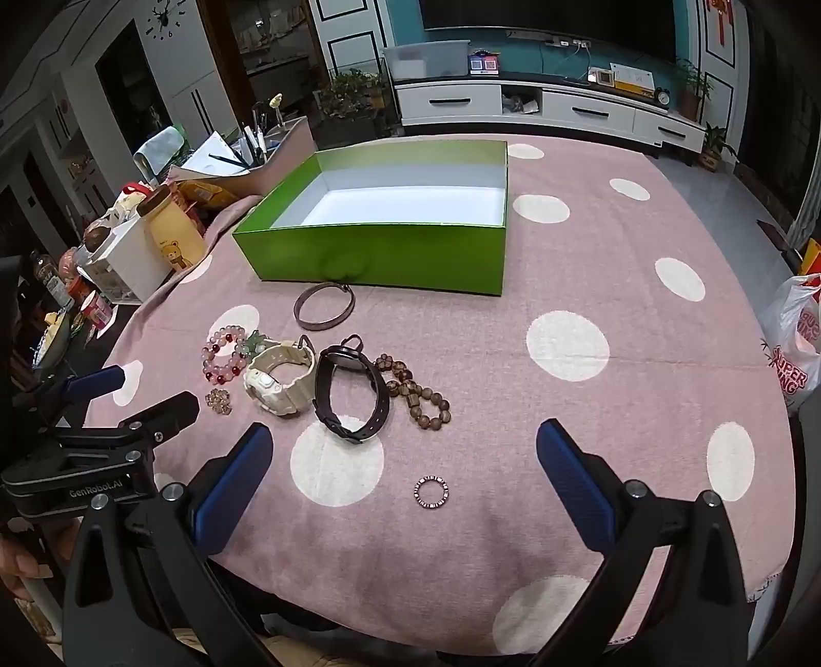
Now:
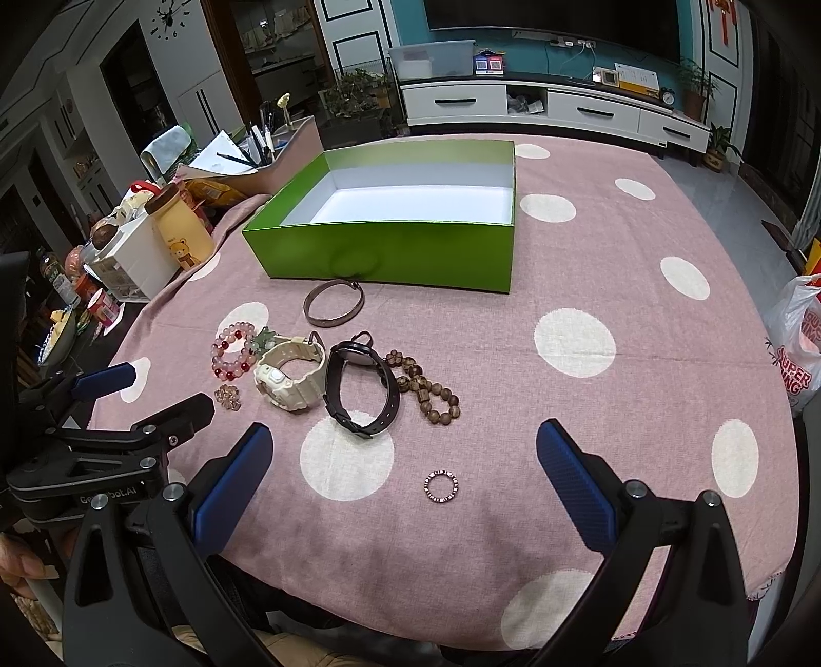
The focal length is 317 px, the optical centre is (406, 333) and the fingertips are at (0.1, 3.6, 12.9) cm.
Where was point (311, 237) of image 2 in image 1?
[302, 239]
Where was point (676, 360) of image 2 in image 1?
[670, 363]
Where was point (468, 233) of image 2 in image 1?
[459, 235]
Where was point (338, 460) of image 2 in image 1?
[328, 465]
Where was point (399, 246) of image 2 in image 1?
[389, 248]
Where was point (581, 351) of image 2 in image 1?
[573, 354]
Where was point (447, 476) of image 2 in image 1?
[437, 482]
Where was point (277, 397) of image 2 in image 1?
[266, 402]
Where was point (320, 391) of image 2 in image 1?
[310, 396]
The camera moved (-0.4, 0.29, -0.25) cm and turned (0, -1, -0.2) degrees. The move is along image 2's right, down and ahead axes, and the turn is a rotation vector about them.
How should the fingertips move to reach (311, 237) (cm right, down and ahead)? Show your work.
In image 1: (302, 239)
Lens distortion: small
Corrected for the turn = (302, 239) rotated by (0, 1, 0.2) degrees = (308, 239)
Parallax in x = 308 - 311 = -3 px, too small to triangulate
Depth by eye ≈ 27.8 cm
Right of the camera ≈ -8.9 cm
Down from the camera ≈ -9.0 cm
Offset = (right, down, depth) - fingertips = (-8.9, -9.0, 27.8) - (0.1, 3.6, 12.9) = (-9.0, -12.6, 14.9) cm
If I closed now, would that point be between the fingertips? no
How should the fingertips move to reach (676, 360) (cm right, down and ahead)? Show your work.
In image 1: (670, 363)
Lens distortion: too large to triangulate
Depth by eye ≈ 19.8 cm
Right of the camera ≈ 23.4 cm
Down from the camera ≈ 2.4 cm
Offset = (right, down, depth) - fingertips = (23.4, 2.4, 19.8) - (0.1, 3.6, 12.9) = (23.3, -1.2, 6.9) cm
If I closed now, would that point be between the fingertips? no
